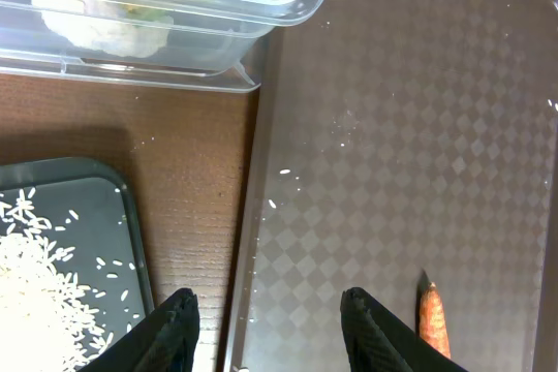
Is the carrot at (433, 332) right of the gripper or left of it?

Going by the photo, right.

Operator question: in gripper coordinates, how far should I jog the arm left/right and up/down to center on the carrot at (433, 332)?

Move the gripper 124 mm right and 132 mm down.

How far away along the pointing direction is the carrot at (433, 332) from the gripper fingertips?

Estimated 103 mm.

